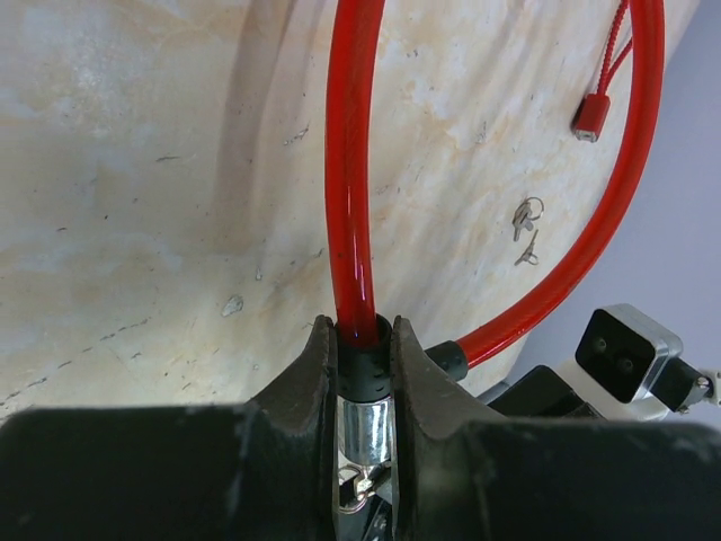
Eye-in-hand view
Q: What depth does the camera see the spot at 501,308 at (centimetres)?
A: 47.1 centimetres.
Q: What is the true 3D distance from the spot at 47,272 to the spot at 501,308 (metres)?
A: Somewhere around 0.429 metres.
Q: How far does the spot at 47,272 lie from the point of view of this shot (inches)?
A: Its depth is about 4.2 inches.
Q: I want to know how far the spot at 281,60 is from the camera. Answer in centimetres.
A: Maybe 13.0 centimetres.
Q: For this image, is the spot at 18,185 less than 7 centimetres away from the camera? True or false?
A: False
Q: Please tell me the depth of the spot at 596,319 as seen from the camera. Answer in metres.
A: I'd say 0.248 metres.
